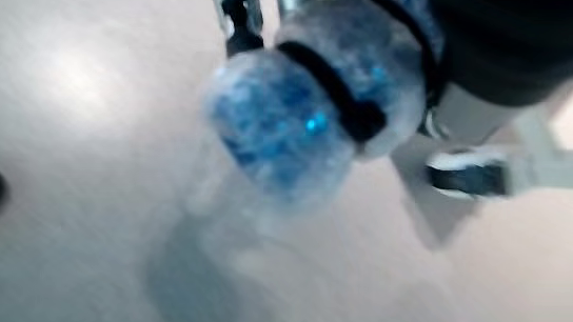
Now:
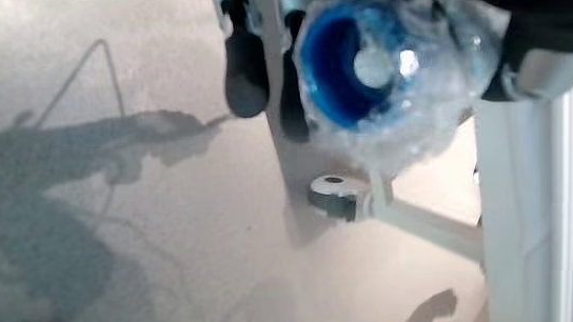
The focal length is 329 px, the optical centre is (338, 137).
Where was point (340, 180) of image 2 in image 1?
[469, 150]
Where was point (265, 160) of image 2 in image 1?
hidden
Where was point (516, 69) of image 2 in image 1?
on the gripper
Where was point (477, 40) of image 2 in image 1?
moved
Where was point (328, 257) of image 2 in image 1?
[478, 255]
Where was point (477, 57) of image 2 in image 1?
moved
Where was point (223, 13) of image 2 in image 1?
on the gripper
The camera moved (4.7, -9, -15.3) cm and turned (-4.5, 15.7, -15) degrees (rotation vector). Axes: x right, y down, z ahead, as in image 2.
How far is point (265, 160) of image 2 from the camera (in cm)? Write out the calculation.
In image 1: hidden, so can't triangulate
Depth by eye ~ 64.9 cm
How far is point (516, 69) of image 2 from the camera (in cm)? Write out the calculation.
In image 1: it moves with the camera, so can't triangulate
Depth by eye ~ 8.5 cm
